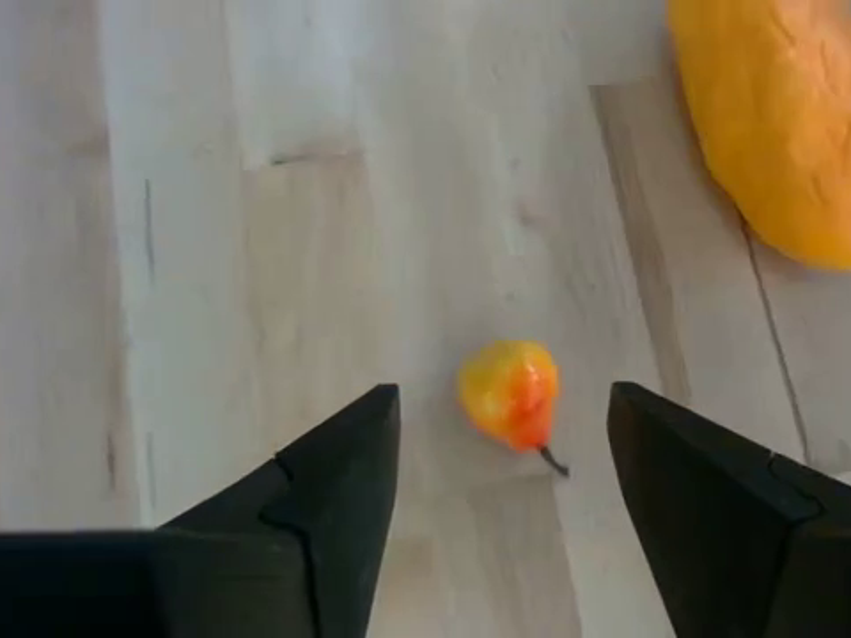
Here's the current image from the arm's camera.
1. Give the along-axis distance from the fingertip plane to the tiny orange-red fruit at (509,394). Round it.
Approximately 6cm.
